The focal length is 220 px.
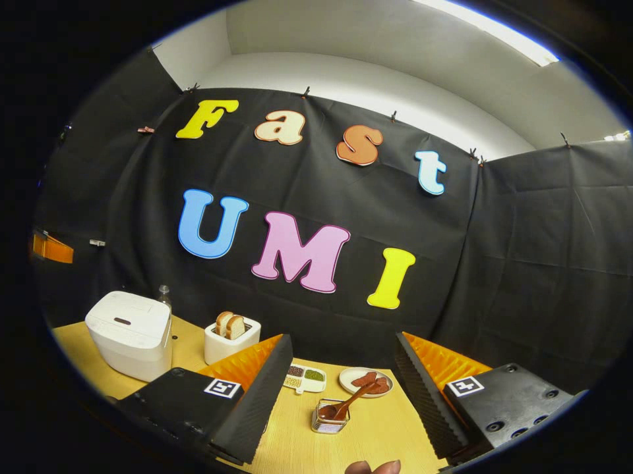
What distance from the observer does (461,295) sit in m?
0.798

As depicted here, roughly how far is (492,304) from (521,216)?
47.3 cm

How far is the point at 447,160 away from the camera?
0.980 metres

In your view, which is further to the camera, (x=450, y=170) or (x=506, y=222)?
(x=450, y=170)

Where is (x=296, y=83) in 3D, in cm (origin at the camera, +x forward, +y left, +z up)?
(99.4, 16.8, 108.9)

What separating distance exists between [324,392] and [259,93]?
1.579 m

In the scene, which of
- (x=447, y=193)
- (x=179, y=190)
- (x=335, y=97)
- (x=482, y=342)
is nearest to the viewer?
(x=482, y=342)

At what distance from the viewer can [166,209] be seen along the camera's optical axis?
791 millimetres

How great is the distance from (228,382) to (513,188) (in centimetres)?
123.3

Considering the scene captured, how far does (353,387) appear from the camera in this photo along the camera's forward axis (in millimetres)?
531

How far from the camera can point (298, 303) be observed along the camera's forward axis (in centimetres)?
84.1

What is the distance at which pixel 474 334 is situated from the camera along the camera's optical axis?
62.3cm

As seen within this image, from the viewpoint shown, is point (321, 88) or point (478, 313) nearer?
point (478, 313)

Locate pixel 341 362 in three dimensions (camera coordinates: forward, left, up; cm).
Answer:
(81.5, -9.8, -65.6)

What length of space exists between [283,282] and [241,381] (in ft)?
2.582

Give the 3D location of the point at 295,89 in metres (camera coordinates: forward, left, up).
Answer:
(0.992, 0.164, 1.015)

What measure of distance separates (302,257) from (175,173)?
0.762m

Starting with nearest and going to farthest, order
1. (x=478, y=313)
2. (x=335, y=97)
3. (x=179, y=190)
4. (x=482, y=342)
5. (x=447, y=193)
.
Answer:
1. (x=482, y=342)
2. (x=478, y=313)
3. (x=179, y=190)
4. (x=447, y=193)
5. (x=335, y=97)

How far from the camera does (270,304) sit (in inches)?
33.06

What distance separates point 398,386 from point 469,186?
1.204 metres

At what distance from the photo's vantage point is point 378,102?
1108 millimetres

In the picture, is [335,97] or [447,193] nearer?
[447,193]

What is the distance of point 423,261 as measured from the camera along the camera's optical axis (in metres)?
0.872
